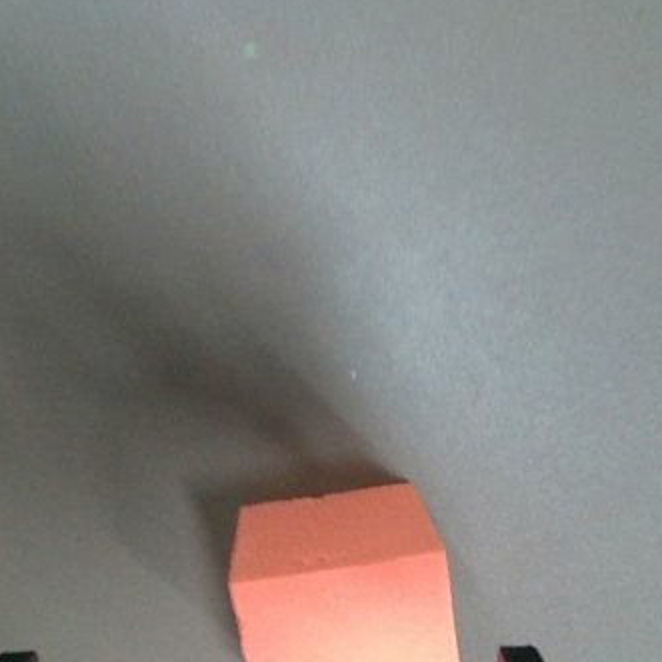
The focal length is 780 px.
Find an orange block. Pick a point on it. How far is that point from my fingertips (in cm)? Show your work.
Where the fingertips would meet: pixel (271, 658), depth ≈ 16.4 cm
Orange block: pixel (339, 579), depth ≈ 20.1 cm
Ahead = object depth − fingertip depth = 20.1 − 16.4 = 3.7 cm
Right of the fingertips ≈ 1.5 cm
Down from the fingertips ≈ -0.7 cm
Straight-line distance = √(ahead² + right² + down²) = √(3.7² + 1.5² + (-0.7)²) = 4.1 cm
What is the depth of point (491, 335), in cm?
25.2
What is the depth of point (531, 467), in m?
0.260
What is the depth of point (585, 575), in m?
0.267
